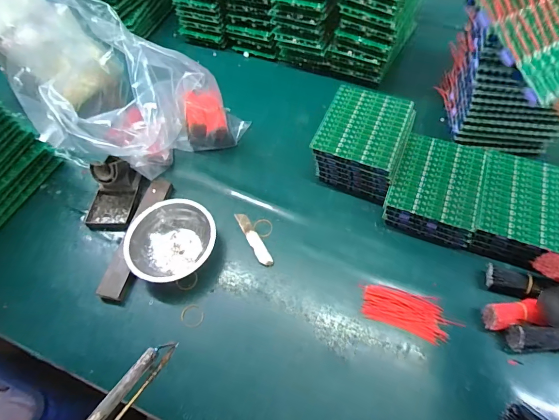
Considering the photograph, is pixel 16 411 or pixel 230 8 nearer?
pixel 230 8

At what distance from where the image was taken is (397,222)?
515 millimetres

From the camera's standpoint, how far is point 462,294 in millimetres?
467

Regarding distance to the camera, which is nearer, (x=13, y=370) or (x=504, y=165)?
(x=504, y=165)

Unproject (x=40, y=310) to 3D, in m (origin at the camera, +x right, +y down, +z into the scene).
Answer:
(-0.333, 0.140, 0.495)

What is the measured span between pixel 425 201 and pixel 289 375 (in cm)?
29.9

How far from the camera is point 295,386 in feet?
1.395

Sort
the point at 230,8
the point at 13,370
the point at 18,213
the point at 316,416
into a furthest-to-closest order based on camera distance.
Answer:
the point at 13,370 → the point at 230,8 → the point at 18,213 → the point at 316,416

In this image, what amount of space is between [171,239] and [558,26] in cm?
52.0

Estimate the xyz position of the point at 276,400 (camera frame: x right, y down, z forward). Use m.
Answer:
(-0.004, 0.229, 0.419)

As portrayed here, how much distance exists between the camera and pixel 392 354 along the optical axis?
0.436m

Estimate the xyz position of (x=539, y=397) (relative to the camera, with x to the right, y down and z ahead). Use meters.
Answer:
(0.311, 0.224, 0.406)

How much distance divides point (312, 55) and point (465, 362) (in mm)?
587

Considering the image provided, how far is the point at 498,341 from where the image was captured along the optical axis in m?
0.432

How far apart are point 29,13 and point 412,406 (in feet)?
2.687

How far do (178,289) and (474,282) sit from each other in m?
0.417

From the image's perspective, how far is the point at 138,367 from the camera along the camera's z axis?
336mm

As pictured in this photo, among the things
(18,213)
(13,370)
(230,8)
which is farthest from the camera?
(13,370)

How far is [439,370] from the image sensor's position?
419 millimetres

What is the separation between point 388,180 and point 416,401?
288mm

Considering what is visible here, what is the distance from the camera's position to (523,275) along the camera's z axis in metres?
0.453

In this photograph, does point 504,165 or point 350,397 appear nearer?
point 350,397

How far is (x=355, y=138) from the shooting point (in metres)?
0.522
